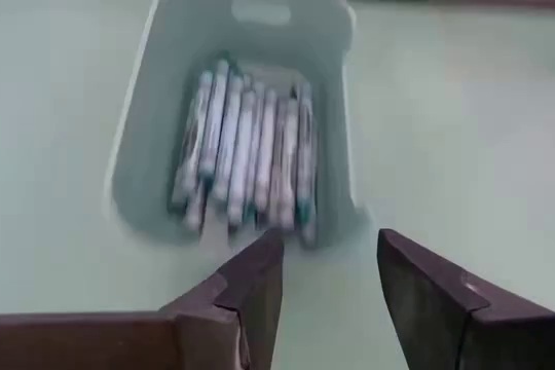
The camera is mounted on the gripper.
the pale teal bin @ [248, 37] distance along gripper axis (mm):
122
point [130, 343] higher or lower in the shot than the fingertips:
lower
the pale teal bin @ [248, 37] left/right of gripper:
left
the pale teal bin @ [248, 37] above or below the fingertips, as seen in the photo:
above
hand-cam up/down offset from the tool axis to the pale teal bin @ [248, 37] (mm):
up: 72
